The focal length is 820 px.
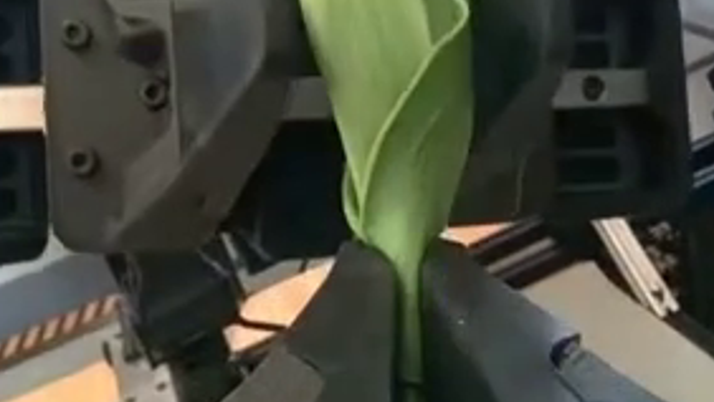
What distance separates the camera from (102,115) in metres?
0.151

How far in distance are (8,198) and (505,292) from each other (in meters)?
0.120

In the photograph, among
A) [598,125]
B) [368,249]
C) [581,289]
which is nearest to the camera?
[368,249]

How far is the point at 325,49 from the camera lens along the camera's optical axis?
10.6cm

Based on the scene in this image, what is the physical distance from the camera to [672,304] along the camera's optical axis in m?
0.703

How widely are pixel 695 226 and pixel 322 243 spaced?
72.0 cm

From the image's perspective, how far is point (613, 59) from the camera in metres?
0.200

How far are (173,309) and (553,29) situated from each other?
22.68 inches

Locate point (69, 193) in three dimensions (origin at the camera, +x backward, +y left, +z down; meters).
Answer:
(-0.152, 0.054, -0.002)

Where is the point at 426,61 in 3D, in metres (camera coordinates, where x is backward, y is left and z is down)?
(-0.105, -0.009, -0.018)

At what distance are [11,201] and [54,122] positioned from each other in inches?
1.07

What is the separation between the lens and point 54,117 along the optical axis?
15.2 centimetres

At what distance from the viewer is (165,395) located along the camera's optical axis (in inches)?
29.31

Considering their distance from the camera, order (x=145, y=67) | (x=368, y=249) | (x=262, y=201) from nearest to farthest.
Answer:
(x=368, y=249), (x=145, y=67), (x=262, y=201)

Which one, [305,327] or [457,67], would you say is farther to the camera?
[457,67]

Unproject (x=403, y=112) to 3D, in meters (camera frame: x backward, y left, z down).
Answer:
(-0.104, -0.006, -0.011)

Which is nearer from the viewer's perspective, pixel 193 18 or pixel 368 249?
pixel 368 249

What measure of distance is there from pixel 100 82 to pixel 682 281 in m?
0.808

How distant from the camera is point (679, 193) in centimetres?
19.4

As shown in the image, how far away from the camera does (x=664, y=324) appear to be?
2.244 ft

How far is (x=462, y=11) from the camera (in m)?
0.110
